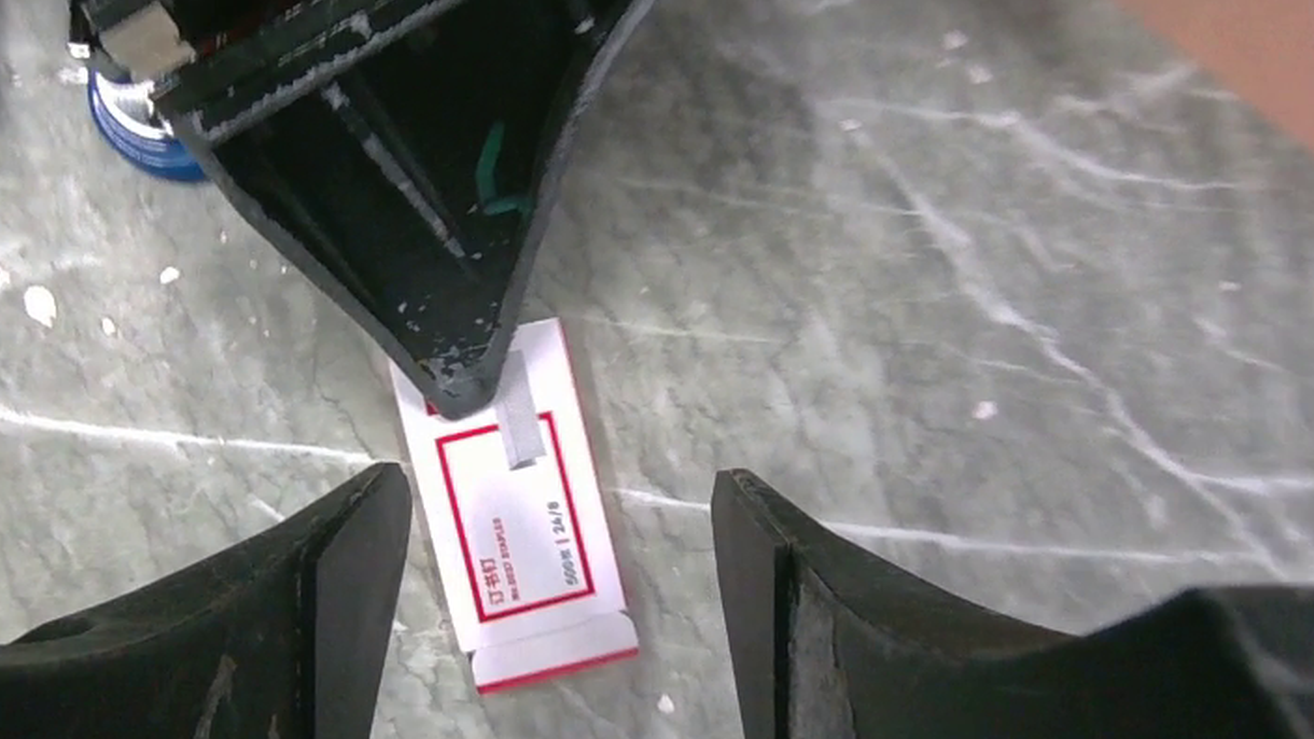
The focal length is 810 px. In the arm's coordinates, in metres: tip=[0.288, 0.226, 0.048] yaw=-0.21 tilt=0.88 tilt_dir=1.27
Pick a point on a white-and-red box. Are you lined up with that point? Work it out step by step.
White-and-red box: at (519, 529)
Where the gripper would land if lowered vertically: (550, 468)
Offset right in the picture ≈ -0.006 m
Offset up in the picture ≈ -0.014 m
Picture right, in the arm's axes = (cos(yaw), sin(yaw)) = (cos(-0.21), sin(-0.21)) = (0.978, -0.208)
Picture up, in the arm's axes = (-sin(yaw), cos(yaw)) = (0.208, 0.978)
Move = offset right · picture right + offset up · picture up = -0.006 · (0.978, -0.208) + (-0.014) · (0.208, 0.978) = (-0.009, -0.012) m
New position = tip + move = (0.288, 0.226) + (-0.009, -0.012) = (0.279, 0.214) m
Distance to move = √((-0.009)² + (-0.012)²) = 0.015 m
Lined up (within 0.02 m)? 0.015 < 0.02, so yes
